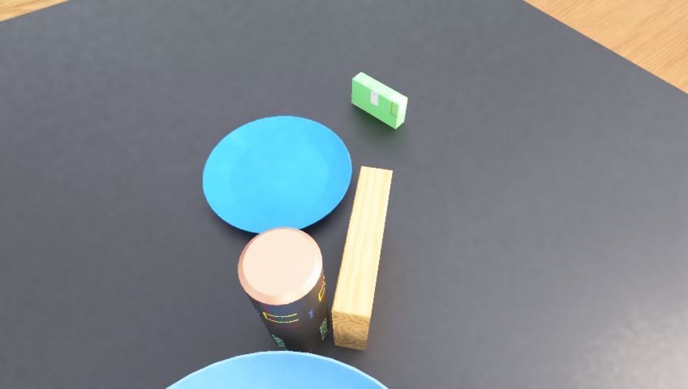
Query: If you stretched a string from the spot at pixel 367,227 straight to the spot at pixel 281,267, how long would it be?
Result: 0.086 metres
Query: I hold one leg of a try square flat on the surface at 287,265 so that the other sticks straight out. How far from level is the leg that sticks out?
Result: 90°
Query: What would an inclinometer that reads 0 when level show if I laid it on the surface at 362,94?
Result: 90°
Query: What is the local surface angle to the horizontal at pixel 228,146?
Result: 25°
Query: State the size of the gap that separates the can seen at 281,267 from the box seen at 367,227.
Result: 0.008 metres
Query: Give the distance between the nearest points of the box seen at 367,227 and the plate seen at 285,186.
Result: 0.025 metres
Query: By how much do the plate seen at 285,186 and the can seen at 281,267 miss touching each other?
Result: 0.061 metres
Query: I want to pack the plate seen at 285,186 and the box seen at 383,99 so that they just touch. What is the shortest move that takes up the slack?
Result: 0.064 metres
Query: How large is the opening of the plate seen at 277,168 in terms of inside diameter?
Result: 0.161 metres
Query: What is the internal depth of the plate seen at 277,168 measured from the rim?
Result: 0.011 metres
